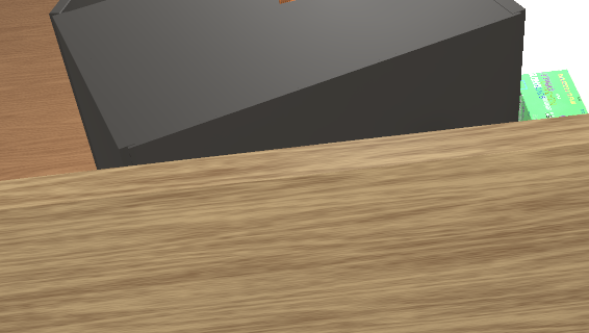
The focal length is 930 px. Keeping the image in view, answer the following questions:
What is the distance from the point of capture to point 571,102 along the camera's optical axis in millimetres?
1061

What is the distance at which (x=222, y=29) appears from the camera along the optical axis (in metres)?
0.997

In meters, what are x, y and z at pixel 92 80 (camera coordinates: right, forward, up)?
(-0.206, 0.945, 0.087)

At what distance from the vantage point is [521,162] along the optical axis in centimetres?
39.9

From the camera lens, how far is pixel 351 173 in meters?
0.398

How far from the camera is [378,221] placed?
416mm

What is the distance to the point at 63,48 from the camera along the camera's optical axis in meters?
1.059

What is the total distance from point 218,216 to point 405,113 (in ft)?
1.934

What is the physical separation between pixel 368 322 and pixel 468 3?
60.1 cm

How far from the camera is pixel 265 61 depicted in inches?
37.03

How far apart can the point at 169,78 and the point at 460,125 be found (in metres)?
0.321

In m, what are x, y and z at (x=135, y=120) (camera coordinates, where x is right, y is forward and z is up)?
(-0.151, 0.886, 0.044)

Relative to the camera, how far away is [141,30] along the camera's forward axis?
39.86 inches

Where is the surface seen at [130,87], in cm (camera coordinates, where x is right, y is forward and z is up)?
(-16.4, 92.9, 7.9)

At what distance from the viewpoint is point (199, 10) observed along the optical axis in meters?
1.032
